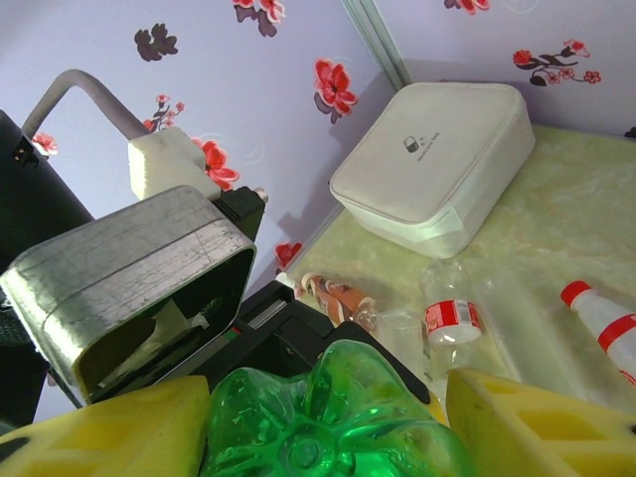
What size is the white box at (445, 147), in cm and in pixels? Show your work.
Actual size ≈ 27.1 cm
Edge pixels: (381, 236), (491, 85)
Size in pixels = √((491 − 381)² + (236 − 85)²) = 187 px
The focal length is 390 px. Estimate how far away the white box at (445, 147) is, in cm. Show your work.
Distance = focal length × actual size / size in pixels = 390 × 27.1 / 187 = 56.5 cm
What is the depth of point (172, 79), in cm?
56.9
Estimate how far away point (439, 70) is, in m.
0.675
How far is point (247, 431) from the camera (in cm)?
8.1
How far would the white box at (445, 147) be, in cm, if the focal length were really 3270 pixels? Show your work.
Distance = focal length × actual size / size in pixels = 3270 × 27.1 / 187 = 473.9 cm
